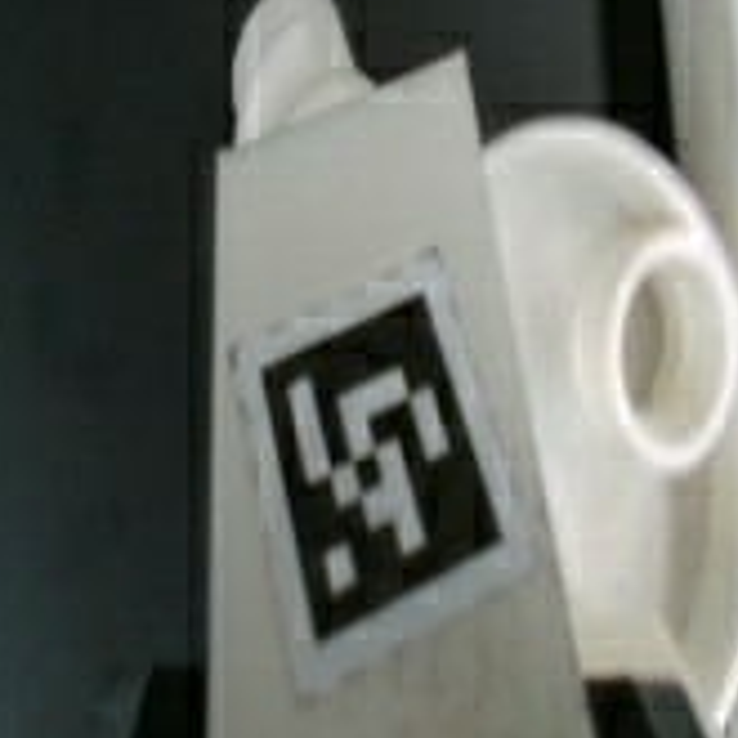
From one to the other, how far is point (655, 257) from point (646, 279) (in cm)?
1.8

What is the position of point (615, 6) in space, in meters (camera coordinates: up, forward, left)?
(0.056, 0.197, -0.067)

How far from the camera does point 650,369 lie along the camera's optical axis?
19.3cm

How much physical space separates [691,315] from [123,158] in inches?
5.81

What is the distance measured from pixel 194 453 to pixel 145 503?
15 millimetres

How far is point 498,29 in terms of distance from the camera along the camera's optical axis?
193mm

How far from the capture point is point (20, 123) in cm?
17.9

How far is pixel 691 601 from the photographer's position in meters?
0.190

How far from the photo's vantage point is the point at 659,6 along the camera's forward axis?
19.8cm

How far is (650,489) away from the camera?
193mm

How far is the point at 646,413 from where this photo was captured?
0.191 metres

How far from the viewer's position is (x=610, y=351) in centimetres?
17.1

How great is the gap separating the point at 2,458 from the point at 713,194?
0.187m

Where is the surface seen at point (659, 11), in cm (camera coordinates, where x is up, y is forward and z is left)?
(5.6, 19.8, -8.0)

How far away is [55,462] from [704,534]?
17.0 centimetres

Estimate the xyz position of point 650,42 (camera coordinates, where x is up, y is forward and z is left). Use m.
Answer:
(0.051, 0.198, -0.078)

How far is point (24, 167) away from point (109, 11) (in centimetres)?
3.2

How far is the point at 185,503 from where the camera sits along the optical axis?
0.186 m
